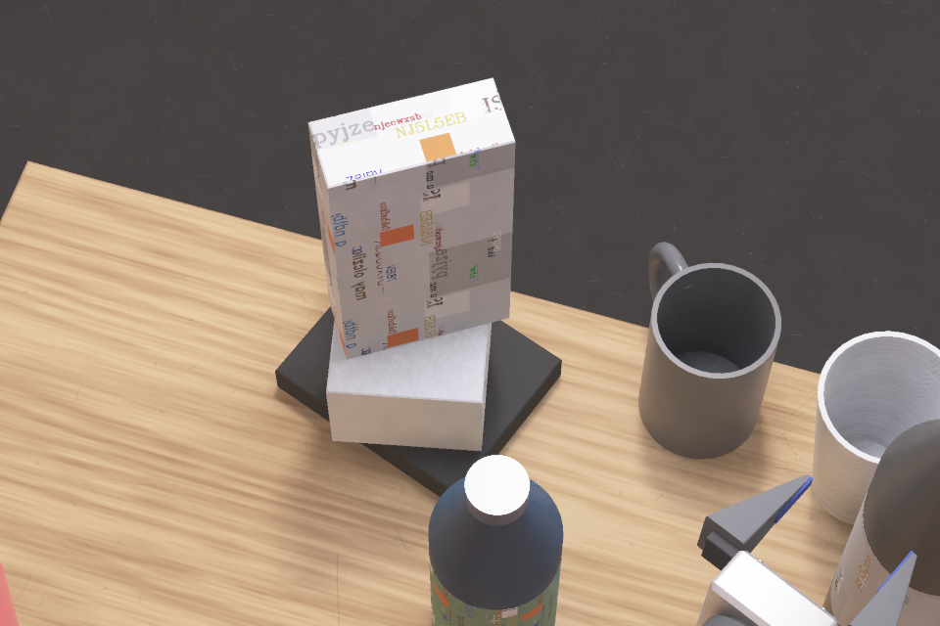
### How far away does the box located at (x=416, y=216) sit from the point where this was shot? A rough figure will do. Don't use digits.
one hundred ten centimetres

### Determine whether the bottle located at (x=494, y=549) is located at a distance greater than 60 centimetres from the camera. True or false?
true

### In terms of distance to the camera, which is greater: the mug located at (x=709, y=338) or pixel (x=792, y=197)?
pixel (x=792, y=197)

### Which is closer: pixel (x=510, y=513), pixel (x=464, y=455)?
pixel (x=510, y=513)

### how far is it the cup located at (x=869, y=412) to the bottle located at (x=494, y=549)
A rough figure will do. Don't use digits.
twenty-eight centimetres

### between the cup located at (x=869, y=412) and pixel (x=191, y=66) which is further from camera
pixel (x=191, y=66)

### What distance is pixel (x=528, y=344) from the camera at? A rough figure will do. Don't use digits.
one hundred twenty-nine centimetres

